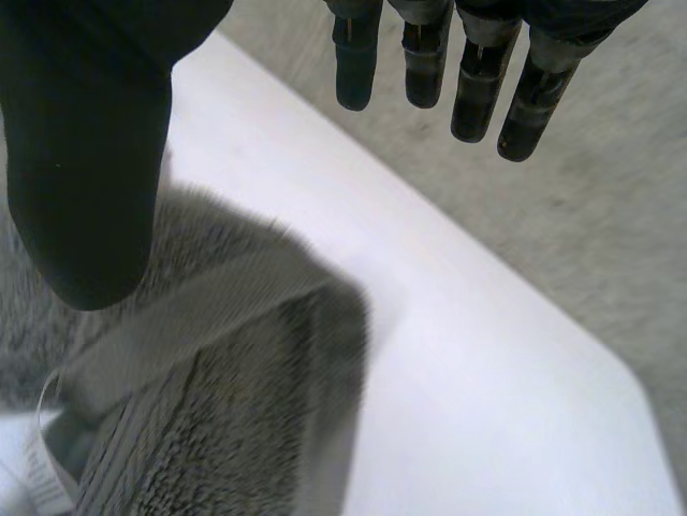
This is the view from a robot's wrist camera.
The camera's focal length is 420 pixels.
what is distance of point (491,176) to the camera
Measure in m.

Approx. 0.569 m.

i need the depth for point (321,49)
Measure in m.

Approx. 0.607 m.

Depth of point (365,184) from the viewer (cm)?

Approx. 55.2 cm.

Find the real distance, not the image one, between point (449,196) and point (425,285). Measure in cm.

Approx. 18.9 cm.

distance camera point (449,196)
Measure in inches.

Approx. 23.7 in.

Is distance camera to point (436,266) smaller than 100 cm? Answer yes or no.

Yes.

